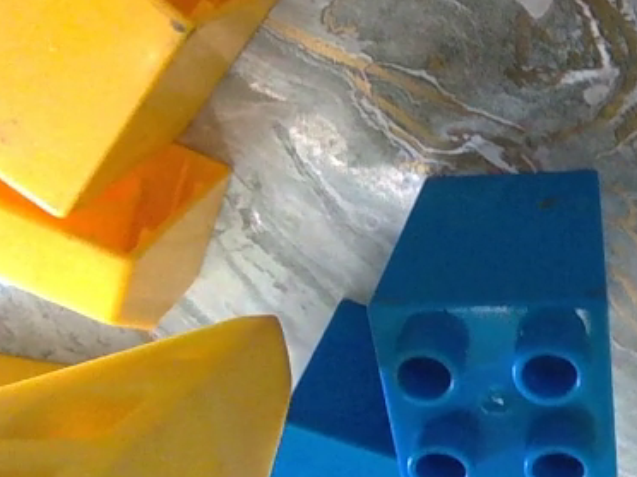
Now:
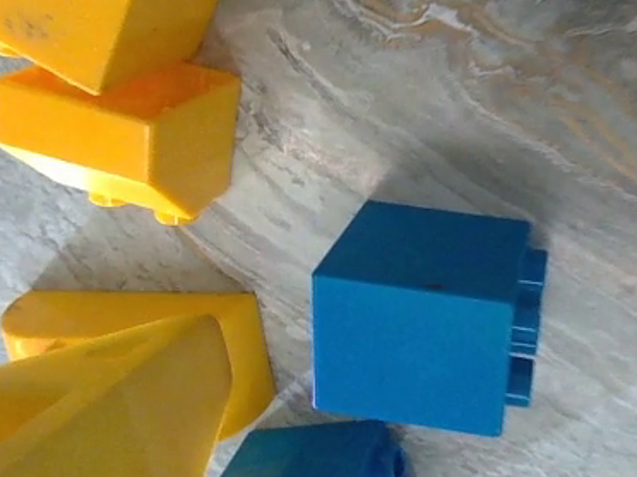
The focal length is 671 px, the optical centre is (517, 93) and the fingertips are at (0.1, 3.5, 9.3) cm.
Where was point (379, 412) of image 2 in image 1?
out of view
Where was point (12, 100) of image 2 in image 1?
out of view
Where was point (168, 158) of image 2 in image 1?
[138, 286]
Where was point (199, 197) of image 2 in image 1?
[163, 307]
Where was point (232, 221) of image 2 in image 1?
[193, 312]
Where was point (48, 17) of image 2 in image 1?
[13, 122]
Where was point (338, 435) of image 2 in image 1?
out of view
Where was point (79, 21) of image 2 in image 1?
[54, 134]
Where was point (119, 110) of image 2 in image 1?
[87, 236]
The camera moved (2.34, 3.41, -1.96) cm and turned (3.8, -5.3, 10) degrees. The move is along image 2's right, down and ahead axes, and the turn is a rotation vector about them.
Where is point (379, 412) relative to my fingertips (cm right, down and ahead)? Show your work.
Match in image 1: out of view, so can't triangulate
Depth by eye ~ 13.3 cm
Right of the camera = (x - centre x) * depth / focal length = (379 - 517) * 13.3 / 671 = -2.7 cm
Down from the camera = (y - centre y) * depth / focal length = (412 - 93) * 13.3 / 671 = 6.3 cm
From the fingertips = (right, down, depth) - fingertips = (-2.7, 6.3, 13.3) - (0.1, 3.5, 9.3) = (-2.8, 2.8, 4.0) cm
Is that point where the fingertips would close? no
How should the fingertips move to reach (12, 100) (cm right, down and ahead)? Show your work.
Match in image 1: out of view, so can't triangulate
Depth by eye ~ 12.1 cm
Right of the camera = (x - centre x) * depth / focal length = (12 - 517) * 12.1 / 671 = -9.1 cm
Down from the camera = (y - centre y) * depth / focal length = (100 - 93) * 12.1 / 671 = 0.1 cm
From the fingertips = (right, down, depth) - fingertips = (-9.1, 0.1, 12.1) - (0.1, 3.5, 9.3) = (-9.2, -3.4, 2.8) cm
Is that point where the fingertips would close? no
